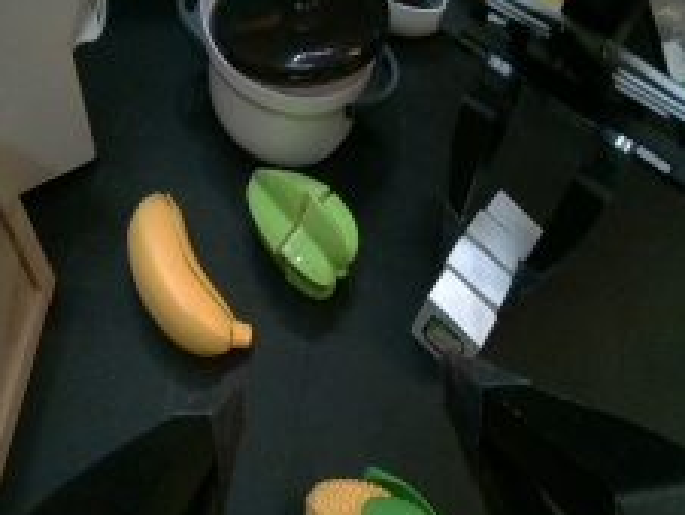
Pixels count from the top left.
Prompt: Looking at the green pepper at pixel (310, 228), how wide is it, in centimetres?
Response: About 5.1 centimetres

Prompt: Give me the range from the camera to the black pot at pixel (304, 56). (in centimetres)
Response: About 29.5 centimetres

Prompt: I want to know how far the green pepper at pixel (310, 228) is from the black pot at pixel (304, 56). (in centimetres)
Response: About 8.2 centimetres

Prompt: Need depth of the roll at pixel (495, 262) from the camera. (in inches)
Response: About 11.6 inches

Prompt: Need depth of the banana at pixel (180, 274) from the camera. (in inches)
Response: About 10.5 inches

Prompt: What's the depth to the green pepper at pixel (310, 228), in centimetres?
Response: About 29.2 centimetres

